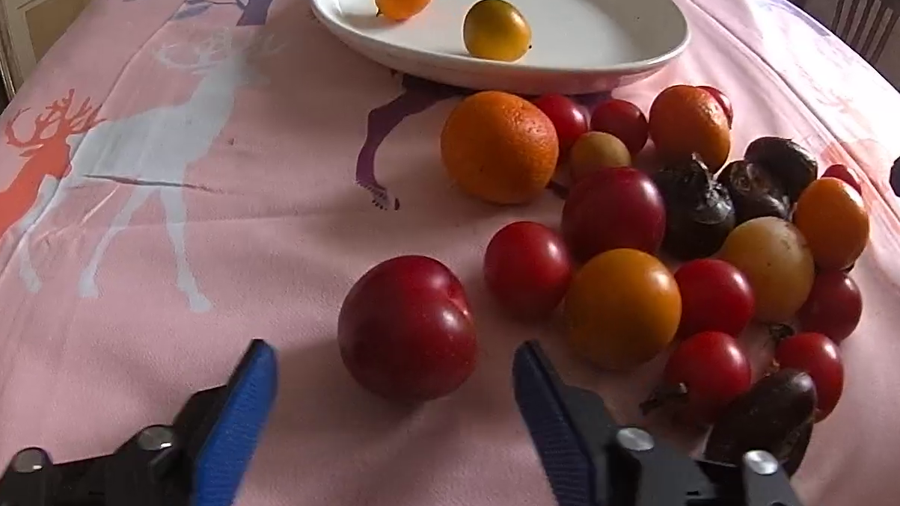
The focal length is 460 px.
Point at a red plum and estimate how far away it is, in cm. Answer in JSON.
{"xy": [408, 327], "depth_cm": 11.2}
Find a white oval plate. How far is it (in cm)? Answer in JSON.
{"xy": [610, 42], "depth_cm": 27.2}
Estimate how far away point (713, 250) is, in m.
0.150
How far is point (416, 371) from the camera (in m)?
0.111
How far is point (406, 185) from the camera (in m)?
0.196
